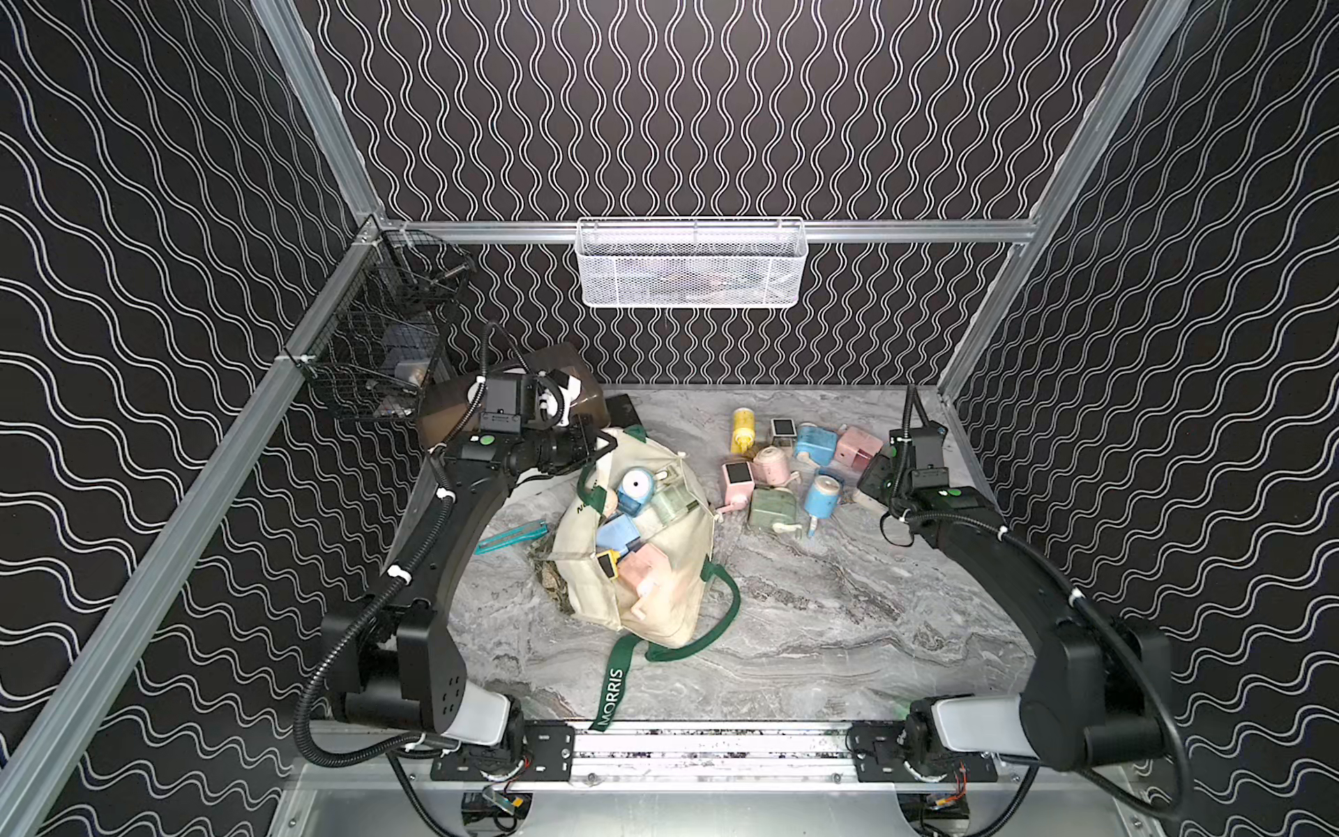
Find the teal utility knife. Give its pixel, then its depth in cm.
(540, 528), 98.6 cm
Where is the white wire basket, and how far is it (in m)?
(763, 268), 0.885 m
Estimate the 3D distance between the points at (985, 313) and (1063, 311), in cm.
19.2
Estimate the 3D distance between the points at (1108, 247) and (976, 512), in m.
0.548
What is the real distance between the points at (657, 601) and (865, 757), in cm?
37.8
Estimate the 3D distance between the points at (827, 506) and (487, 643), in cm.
64.1
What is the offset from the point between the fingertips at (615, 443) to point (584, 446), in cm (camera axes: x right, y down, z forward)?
-3.0, 0.4, -10.7
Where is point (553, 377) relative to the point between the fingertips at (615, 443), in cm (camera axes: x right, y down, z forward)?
-8.4, -9.6, -5.8
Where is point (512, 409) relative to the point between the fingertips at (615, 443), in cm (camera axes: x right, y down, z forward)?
-10.6, -4.1, -18.1
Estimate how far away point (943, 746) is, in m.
0.642
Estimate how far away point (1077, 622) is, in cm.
44.7
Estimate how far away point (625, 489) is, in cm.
91.5
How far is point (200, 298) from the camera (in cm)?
60.7
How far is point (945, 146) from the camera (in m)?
0.859
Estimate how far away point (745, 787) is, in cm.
74.5
